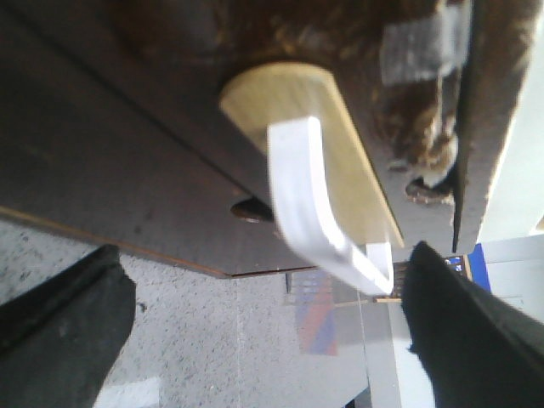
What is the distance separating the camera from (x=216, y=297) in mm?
361

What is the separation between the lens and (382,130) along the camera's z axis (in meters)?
0.124

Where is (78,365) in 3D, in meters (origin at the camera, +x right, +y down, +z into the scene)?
(-0.037, 0.034, 0.080)

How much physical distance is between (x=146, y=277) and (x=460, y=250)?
0.697ft

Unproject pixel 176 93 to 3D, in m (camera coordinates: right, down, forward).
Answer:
(-0.025, -0.024, 0.107)

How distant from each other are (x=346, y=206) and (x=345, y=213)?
1.1cm

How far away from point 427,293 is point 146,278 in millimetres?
224

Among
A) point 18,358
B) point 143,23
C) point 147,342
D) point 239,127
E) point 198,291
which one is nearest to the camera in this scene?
point 18,358

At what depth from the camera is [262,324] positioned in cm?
44.3

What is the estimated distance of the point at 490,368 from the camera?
0.237ft

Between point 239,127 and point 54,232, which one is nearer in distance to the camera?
point 239,127

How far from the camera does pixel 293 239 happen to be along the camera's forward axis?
0.375ft

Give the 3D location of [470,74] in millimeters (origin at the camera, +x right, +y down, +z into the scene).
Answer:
(48, -27, 101)

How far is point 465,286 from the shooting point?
3.29 inches

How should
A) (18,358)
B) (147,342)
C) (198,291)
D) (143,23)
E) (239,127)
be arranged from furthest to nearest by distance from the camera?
(198,291)
(147,342)
(239,127)
(143,23)
(18,358)

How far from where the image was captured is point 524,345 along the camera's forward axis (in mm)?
68

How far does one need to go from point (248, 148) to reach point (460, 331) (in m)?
0.081

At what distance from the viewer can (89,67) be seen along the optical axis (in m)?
0.098

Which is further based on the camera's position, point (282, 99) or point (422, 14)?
point (282, 99)

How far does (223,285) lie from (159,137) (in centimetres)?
26.9

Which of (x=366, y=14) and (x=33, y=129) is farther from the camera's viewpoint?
(x=33, y=129)

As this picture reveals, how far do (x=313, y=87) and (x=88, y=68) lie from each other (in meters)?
0.053

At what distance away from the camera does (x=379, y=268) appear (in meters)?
0.241
